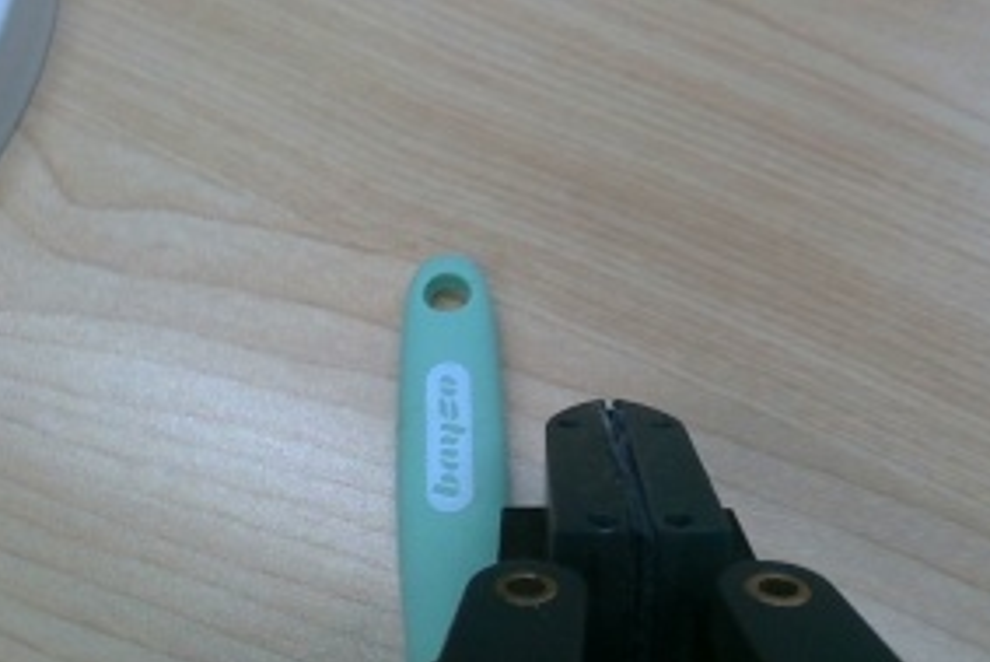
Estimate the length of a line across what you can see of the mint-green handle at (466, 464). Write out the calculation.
Physical size ≈ 1.7 cm
Opposite edges: (397, 464), (505, 464)
Size in the image = 505 - 397 = 108 px
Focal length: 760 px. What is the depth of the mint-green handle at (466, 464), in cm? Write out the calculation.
Depth = focal length · physical size / size in the image = 760 · 1.7 / 108 = 12.0 cm
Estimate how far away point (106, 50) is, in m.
0.152
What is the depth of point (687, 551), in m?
0.077
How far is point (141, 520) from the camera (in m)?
0.120
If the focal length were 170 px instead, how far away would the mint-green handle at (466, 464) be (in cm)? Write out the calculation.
Depth = focal length · physical size / size in the image = 170 · 1.7 / 108 = 2.7 cm
